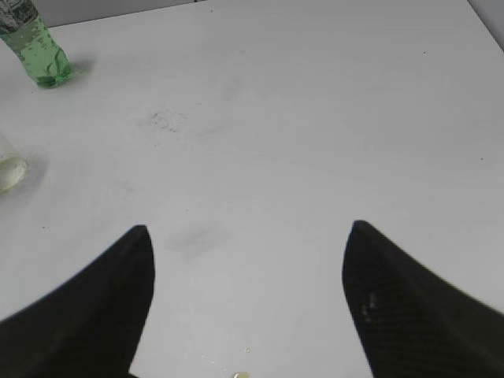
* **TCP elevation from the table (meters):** 0.217
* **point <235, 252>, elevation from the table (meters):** 0.000
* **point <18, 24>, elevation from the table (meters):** 0.097
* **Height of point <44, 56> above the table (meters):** 0.043
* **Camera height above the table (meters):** 0.328
